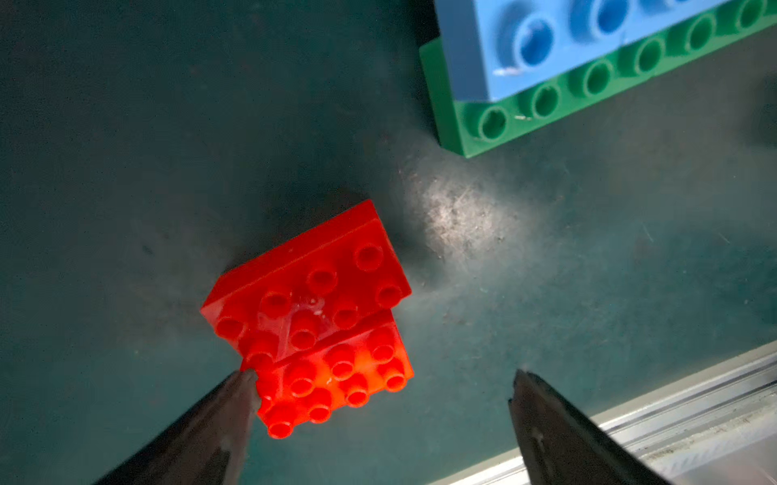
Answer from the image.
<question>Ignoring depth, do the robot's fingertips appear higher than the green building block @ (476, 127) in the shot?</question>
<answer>no</answer>
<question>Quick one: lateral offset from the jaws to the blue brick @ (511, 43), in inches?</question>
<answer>right: 0.9</answer>
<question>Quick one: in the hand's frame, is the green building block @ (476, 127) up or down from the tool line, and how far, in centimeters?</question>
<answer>up: 8.0</answer>
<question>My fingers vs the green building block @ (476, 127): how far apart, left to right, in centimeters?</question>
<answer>right: 2.5</answer>
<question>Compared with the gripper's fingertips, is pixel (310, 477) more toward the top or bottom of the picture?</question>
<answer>bottom</answer>
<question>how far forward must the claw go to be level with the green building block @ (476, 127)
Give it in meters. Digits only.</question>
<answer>0.016</answer>
